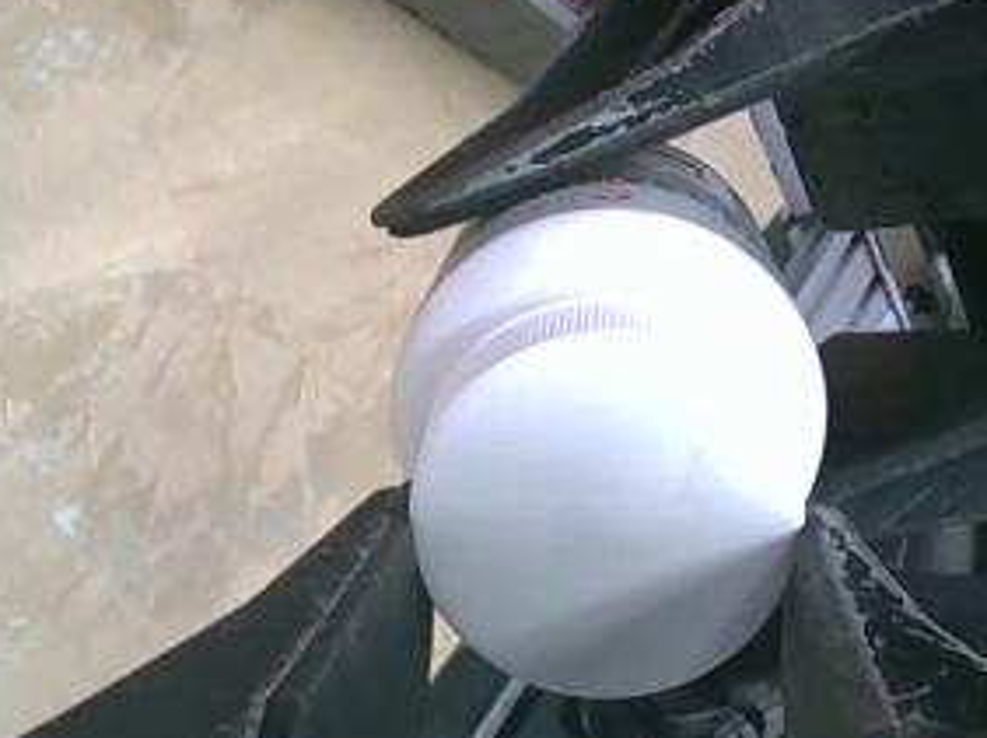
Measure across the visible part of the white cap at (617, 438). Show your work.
True size ≈ 4.4 cm
Endpoints: (416, 521), (817, 357)
Size in the image = sqrt((817 - 416)^2 + (521 - 357)^2) = 433 px
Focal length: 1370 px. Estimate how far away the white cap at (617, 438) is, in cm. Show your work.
Depth = focal length * true size / size in the image = 1370 * 4.4 / 433 = 13.9 cm
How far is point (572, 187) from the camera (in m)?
0.167
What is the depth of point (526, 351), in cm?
13.0
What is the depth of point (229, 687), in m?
0.090
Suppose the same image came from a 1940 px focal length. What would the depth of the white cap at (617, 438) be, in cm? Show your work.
Depth = focal length * true size / size in the image = 1940 * 4.4 / 433 = 19.7 cm
